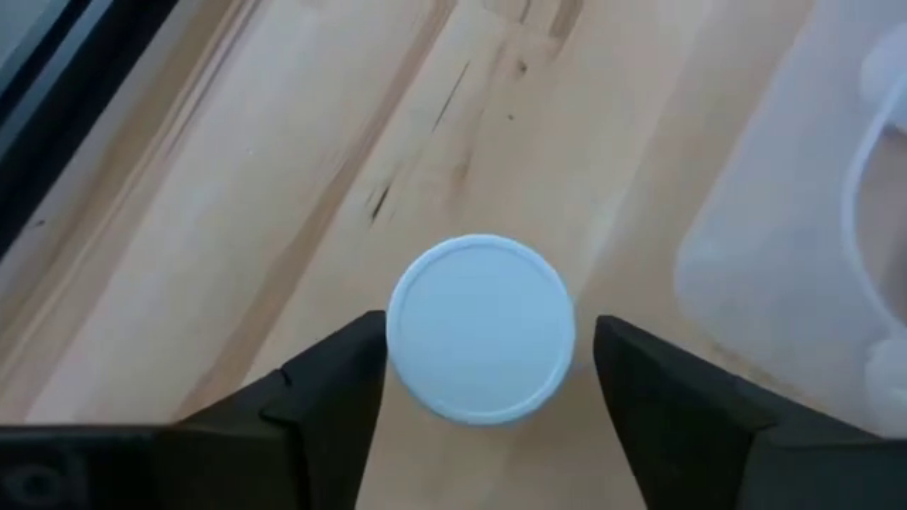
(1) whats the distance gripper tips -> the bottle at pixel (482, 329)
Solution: 0.029 m
